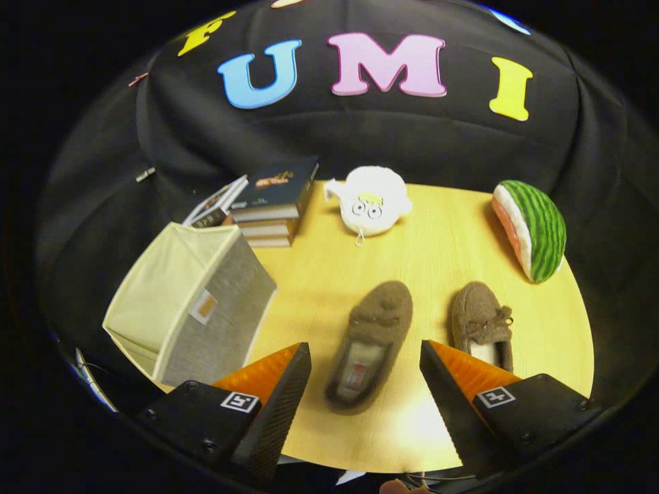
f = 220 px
1. Let me know the depth of the spot at column 296, row 293. Give it in m.
Its depth is about 0.412 m.
2. Which is farther out, the beige fabric storage box near column 192, row 309 or the wooden table near column 429, row 254?
The farther one is the wooden table.
3. Roughly how much farther back than the spot at column 351, row 209 is the spot at column 443, row 147 in m?
Roughly 0.167 m.
4. does the camera sit more than 0.77 m from the spot at column 291, row 293
Answer yes or no.
no
5. Which is closer to the camera if you compare the spot at column 504, row 169 and the spot at column 512, row 121?
The nearer one is the spot at column 512, row 121.
6. Depth reading at the spot at column 337, row 226 in m?
Around 0.552 m.
